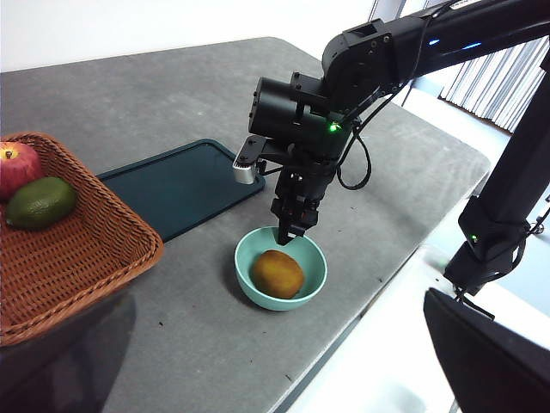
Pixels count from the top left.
Range to the spot at [278, 354]?
460 mm
Is the spot at [217, 132] at a shallower depth than the spot at [325, 169]? (Y/N)
N
What's the distance to the spot at [255, 382] from the camera position?
430 mm
